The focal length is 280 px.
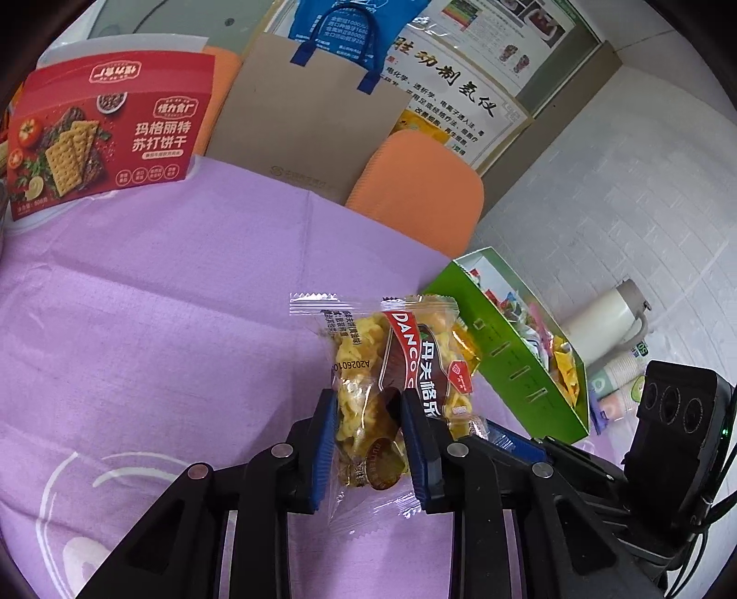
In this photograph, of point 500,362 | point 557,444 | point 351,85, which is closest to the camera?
point 557,444

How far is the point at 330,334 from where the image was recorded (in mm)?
128

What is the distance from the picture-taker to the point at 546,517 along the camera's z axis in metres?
0.046

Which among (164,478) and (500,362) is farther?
(500,362)

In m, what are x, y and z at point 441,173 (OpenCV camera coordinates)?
(0.180, -0.378, 0.628)

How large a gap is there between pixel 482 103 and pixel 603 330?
2.657ft

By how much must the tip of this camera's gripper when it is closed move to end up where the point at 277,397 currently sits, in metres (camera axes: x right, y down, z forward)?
(-0.060, 0.013, 0.044)

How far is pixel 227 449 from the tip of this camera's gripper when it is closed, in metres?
0.089

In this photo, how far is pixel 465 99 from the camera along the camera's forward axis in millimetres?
693

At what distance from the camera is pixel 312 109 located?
0.520 m

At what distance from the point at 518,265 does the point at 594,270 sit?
11.76 inches

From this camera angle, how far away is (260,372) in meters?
0.178

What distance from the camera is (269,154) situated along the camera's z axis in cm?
57.9

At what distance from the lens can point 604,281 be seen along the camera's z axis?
1.923 ft

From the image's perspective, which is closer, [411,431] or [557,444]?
[411,431]

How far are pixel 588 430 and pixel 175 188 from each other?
55.8cm

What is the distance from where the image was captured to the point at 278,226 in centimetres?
28.1

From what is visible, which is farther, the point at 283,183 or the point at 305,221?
the point at 283,183

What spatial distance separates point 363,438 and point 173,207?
27.2cm

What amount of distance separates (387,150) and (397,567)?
698 millimetres

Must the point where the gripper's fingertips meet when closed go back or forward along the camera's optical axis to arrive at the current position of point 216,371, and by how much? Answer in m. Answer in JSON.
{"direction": "forward", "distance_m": 0.030}

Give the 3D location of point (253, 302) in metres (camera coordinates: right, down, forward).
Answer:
(-0.091, -0.017, 0.208)

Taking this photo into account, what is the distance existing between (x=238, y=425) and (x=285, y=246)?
7.25 inches

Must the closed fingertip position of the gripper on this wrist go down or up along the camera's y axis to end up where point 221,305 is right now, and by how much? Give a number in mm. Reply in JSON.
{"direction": "up", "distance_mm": 48}

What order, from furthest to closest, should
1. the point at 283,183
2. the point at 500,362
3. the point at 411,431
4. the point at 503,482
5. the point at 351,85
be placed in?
the point at 351,85
the point at 283,183
the point at 500,362
the point at 411,431
the point at 503,482

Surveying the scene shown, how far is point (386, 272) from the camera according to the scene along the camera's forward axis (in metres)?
0.340

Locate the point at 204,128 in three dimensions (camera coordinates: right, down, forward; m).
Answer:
(-0.405, -0.479, 0.483)
